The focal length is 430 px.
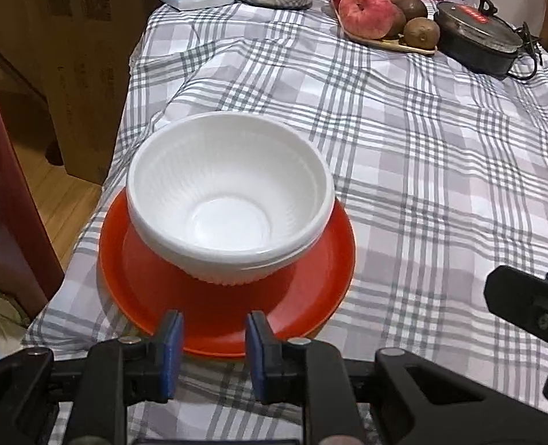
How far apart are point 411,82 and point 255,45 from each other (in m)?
0.209

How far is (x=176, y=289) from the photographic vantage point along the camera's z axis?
0.994 feet

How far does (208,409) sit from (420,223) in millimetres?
246

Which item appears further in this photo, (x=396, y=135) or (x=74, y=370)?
(x=396, y=135)

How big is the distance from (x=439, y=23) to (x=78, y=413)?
711 mm

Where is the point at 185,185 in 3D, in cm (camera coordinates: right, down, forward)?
(-6.5, -2.7, 31.1)

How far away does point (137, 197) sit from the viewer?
0.253 meters

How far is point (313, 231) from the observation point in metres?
0.249

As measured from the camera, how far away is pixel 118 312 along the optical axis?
0.298 meters

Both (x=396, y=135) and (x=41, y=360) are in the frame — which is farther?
(x=396, y=135)

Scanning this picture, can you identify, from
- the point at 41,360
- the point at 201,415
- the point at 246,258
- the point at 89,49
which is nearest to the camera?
the point at 41,360

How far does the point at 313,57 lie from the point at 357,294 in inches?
12.43

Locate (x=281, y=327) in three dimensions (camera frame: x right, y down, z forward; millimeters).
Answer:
(6, 73, 295)

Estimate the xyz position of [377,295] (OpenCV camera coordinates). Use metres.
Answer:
(0.083, 0.058, 0.332)

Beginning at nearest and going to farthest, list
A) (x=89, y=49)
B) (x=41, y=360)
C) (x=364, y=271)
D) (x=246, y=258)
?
(x=41, y=360)
(x=246, y=258)
(x=364, y=271)
(x=89, y=49)

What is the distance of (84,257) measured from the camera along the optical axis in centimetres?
32.2

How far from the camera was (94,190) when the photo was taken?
3.650 ft

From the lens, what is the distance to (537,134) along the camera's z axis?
50.5 cm

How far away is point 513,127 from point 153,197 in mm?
480

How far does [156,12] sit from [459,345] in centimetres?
59.7

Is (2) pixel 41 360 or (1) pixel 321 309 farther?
(1) pixel 321 309

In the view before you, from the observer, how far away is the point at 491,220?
0.396 meters

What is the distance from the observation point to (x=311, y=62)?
1.656 feet
